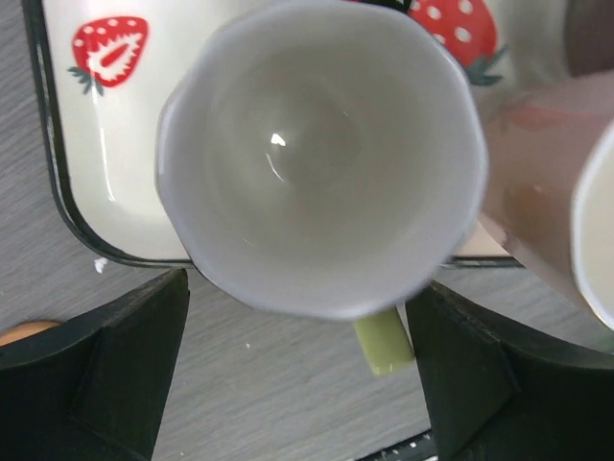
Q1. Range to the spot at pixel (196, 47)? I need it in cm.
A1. 20.1

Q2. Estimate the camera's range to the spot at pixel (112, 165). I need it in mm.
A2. 215

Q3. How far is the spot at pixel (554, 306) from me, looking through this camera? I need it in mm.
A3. 244

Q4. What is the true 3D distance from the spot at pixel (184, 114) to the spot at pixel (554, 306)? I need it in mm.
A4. 240

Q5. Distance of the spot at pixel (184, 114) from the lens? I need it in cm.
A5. 9.6

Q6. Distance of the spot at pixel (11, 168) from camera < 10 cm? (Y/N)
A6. N

